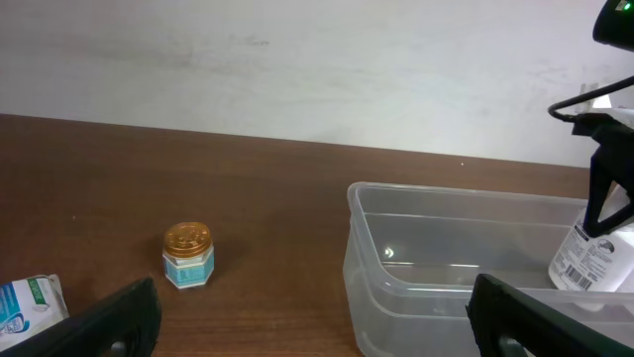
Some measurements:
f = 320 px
How far away from the fingertips is the container at 434,236?
Options: 494 millimeters | 852 millimeters | 286 millimeters | 166 millimeters
286 millimeters
The white bottle: how far in front of the fingers, along the direction the hand points?
Options: 187 millimeters | 335 millimeters
187 millimeters
Is the jar beyond where the jaws end up after a 80 millimeters advance along their pointing direction?
Options: No | Yes
Yes
Does the white bottle sit on the left-hand side of the gripper in this picture?
Options: Yes | No
No
Identify whether the jar is left or right of the gripper in the image.
Options: left | right
left
